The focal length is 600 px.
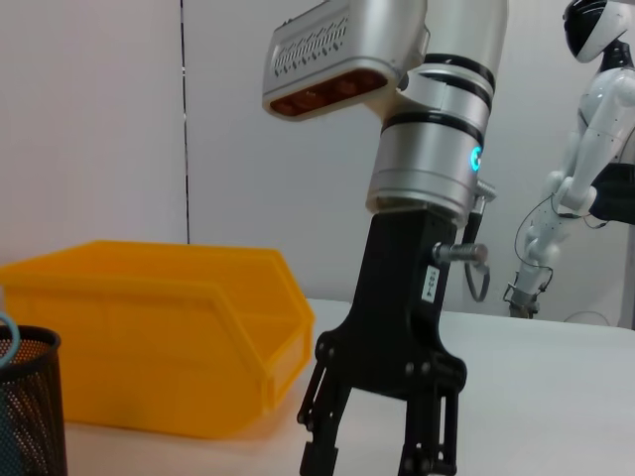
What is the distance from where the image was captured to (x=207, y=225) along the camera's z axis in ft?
2.93

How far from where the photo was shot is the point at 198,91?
33.86 inches

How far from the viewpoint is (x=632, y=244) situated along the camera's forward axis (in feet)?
6.96

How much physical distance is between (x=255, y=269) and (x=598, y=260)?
1952 mm

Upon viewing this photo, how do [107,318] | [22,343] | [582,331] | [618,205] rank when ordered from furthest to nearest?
[618,205], [582,331], [107,318], [22,343]

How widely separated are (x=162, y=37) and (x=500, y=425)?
628 millimetres

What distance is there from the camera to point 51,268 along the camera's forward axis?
0.50 m

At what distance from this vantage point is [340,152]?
0.83 meters

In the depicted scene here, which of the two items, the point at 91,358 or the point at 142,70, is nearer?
the point at 91,358

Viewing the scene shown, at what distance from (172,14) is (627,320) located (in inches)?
77.22

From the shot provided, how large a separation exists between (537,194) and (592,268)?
0.36 metres

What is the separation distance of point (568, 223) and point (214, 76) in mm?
1386

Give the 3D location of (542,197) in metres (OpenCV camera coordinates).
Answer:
(0.747, -0.140, 1.968)

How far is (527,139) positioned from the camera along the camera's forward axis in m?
2.04

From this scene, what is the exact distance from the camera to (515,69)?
2013 millimetres

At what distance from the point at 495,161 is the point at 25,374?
6.417 ft

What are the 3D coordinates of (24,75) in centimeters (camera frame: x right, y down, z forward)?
(-26.3, -15.2, 56.1)

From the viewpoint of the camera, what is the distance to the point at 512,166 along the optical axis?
206.4cm

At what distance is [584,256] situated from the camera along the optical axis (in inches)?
85.51

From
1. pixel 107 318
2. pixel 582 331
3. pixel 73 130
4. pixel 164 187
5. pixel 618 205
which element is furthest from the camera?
pixel 618 205

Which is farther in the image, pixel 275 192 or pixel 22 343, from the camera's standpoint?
pixel 275 192

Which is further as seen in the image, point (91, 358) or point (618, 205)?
point (618, 205)

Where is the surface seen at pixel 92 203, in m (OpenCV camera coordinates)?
(-0.242, -0.041, 0.674)
